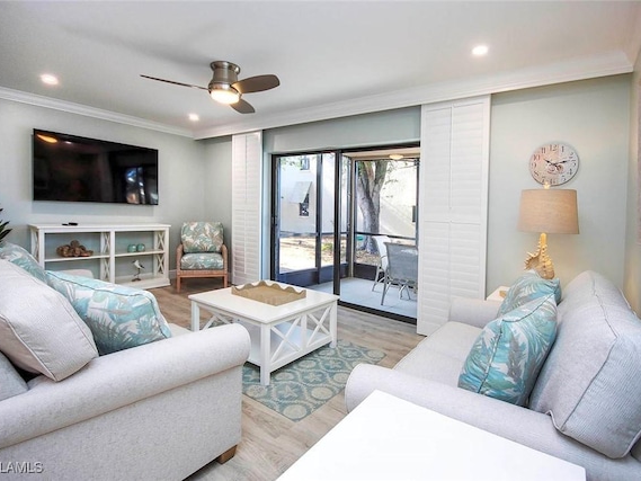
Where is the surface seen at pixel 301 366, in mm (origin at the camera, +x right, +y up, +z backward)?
(-143, -955, -2628)

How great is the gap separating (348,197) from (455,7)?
3328 millimetres

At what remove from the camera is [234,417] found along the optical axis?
5.28ft

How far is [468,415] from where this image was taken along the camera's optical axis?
100 cm

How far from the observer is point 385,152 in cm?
475

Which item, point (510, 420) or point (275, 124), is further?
point (275, 124)

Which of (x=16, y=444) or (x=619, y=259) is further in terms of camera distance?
(x=619, y=259)

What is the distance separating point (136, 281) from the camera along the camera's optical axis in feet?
16.3

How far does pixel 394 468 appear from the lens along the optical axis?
71cm

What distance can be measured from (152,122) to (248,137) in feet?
4.75

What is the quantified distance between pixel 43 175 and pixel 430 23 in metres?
4.49

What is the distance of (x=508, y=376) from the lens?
1.10 metres

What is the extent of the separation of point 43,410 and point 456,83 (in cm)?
349

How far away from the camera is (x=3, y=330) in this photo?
103 cm

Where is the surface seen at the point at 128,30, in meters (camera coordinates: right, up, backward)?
(-1.34, 1.46, -2.44)

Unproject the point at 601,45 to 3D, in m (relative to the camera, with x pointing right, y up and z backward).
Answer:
(1.95, 1.35, -2.38)

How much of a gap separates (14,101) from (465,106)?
4860mm

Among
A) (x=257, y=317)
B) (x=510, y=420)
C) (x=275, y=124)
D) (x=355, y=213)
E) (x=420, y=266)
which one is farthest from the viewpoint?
(x=355, y=213)

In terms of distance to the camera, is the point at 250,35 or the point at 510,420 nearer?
the point at 510,420

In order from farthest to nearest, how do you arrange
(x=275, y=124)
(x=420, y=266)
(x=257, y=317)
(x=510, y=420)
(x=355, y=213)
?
1. (x=355, y=213)
2. (x=275, y=124)
3. (x=420, y=266)
4. (x=257, y=317)
5. (x=510, y=420)

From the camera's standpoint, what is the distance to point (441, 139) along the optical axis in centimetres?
328

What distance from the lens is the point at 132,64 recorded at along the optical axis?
3023 millimetres

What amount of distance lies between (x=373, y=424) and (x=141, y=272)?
5173 millimetres
